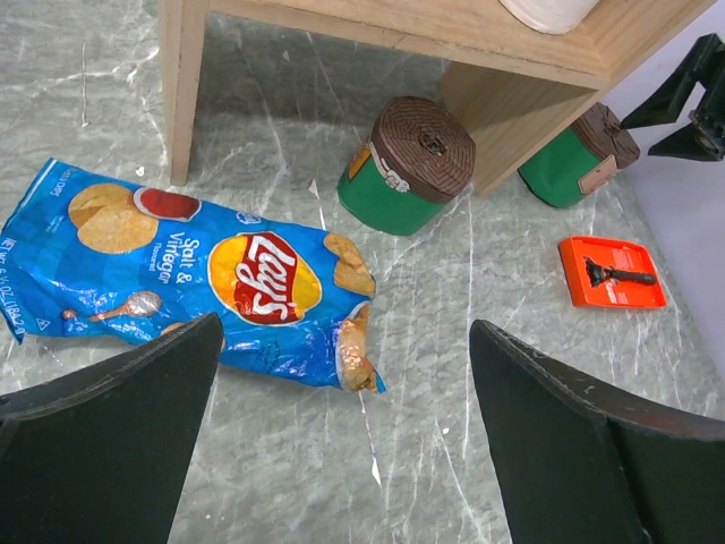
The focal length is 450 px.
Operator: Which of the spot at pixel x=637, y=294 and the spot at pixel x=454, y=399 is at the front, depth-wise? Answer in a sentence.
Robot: In the comparison between the spot at pixel x=637, y=294 and the spot at pixel x=454, y=399, the closer to the camera is the spot at pixel x=454, y=399.
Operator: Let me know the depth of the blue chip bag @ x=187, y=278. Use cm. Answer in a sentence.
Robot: Looking through the camera, the blue chip bag @ x=187, y=278 is about 34.9 centimetres away.
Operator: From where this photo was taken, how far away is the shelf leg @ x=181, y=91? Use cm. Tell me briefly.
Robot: The scene depth at the shelf leg @ x=181, y=91 is 32.7 centimetres.
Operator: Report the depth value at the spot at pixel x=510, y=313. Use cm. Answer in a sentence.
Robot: Measured from the camera, the spot at pixel x=510, y=313 is 54.7 centimetres away.
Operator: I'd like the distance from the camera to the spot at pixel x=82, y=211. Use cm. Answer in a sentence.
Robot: The camera sees the spot at pixel x=82, y=211 at a depth of 36.0 centimetres.
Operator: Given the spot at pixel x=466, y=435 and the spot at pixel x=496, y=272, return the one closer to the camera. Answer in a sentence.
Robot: Comparing the spot at pixel x=466, y=435 and the spot at pixel x=496, y=272, the smaller distance from the camera belongs to the spot at pixel x=466, y=435.
